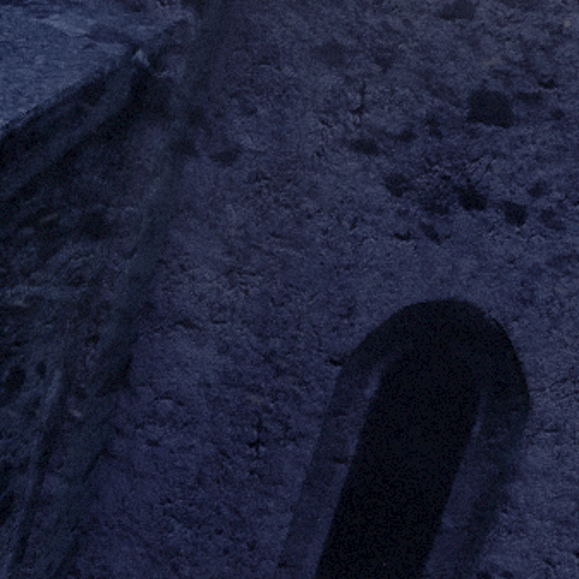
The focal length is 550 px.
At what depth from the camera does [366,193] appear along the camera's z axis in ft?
9.02

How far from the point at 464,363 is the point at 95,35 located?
2272mm

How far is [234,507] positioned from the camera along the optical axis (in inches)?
116

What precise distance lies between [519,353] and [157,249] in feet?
6.28

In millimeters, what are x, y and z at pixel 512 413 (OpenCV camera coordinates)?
(1225, 678, 2837)

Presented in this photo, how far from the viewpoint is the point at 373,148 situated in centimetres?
273

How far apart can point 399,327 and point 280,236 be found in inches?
31.6

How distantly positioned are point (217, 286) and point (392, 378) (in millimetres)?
1061

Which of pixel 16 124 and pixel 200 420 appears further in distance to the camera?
pixel 200 420

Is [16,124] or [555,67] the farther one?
[555,67]

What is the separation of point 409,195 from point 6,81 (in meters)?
1.70

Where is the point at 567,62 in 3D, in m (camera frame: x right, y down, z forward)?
(1.35, -1.09, 2.54)

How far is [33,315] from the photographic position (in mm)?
2259

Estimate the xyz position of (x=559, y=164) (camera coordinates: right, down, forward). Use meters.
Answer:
(1.33, -0.61, 2.56)

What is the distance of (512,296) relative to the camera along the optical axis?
263 cm

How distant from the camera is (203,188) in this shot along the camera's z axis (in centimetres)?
291

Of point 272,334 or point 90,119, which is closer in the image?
point 90,119

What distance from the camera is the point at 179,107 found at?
2670mm

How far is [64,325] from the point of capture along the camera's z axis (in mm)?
2486

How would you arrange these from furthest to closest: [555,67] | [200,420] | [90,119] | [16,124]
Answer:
[200,420] > [555,67] > [90,119] > [16,124]

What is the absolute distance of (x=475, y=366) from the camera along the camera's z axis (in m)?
2.87

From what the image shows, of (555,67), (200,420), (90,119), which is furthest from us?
(200,420)

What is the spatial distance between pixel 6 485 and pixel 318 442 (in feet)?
4.82
